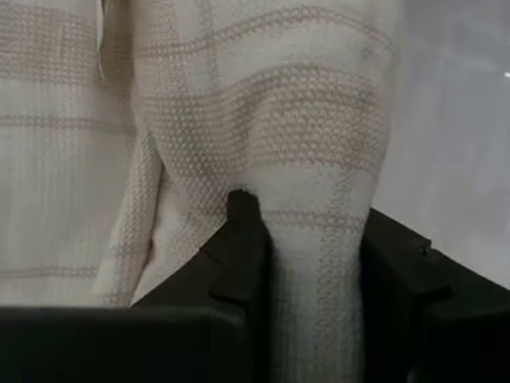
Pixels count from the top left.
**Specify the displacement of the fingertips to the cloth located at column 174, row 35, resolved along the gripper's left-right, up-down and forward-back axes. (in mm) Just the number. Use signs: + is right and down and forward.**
(-31, -42, +22)

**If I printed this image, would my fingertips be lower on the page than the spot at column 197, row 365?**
no

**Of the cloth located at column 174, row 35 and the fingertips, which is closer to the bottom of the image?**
the fingertips

